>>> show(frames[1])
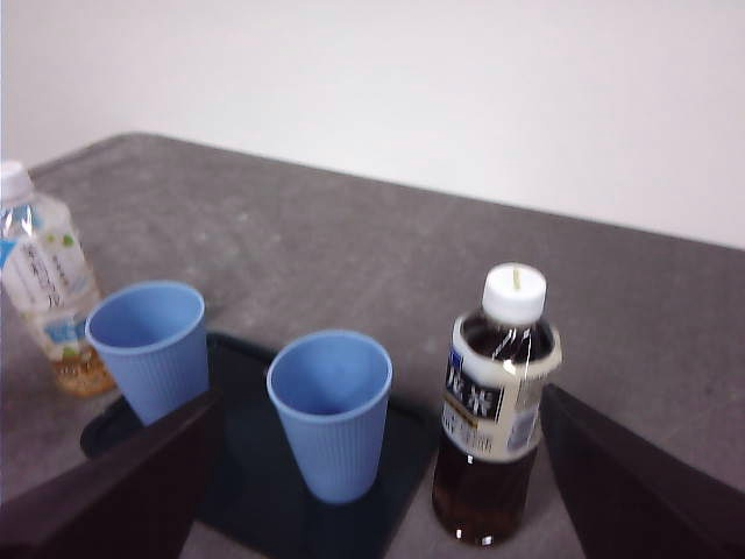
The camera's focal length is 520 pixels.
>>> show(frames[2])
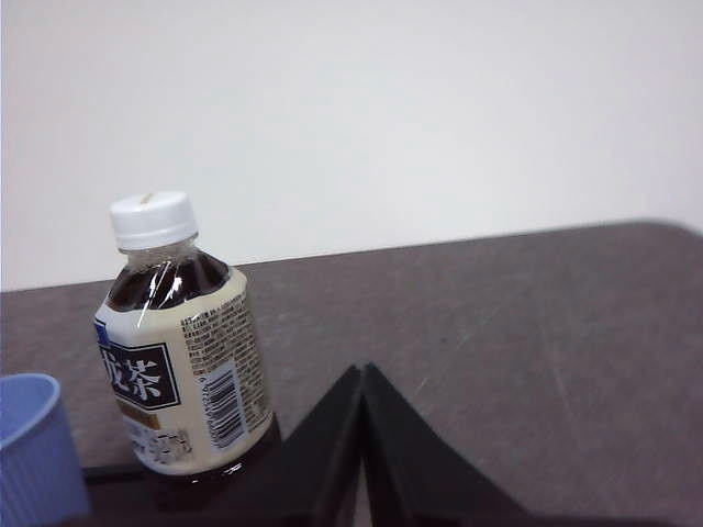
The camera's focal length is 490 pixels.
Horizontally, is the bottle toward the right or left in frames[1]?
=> Left.
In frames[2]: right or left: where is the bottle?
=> Left.
